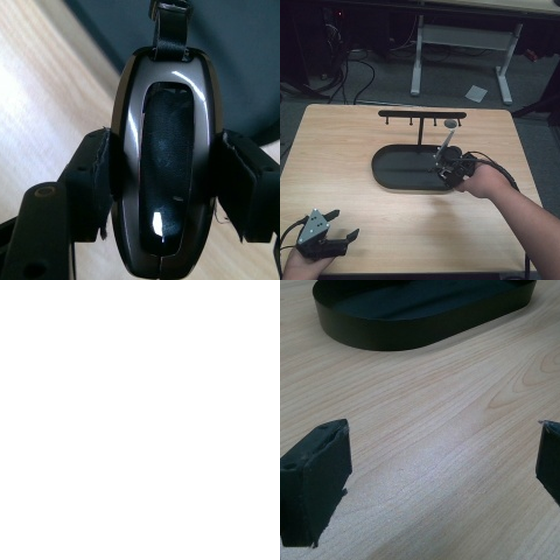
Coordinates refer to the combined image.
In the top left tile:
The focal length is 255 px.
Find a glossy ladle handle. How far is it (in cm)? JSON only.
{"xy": [163, 170], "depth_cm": 8.4}
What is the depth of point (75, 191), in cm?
7.0
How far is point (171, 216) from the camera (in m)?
0.086
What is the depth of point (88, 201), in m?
0.070
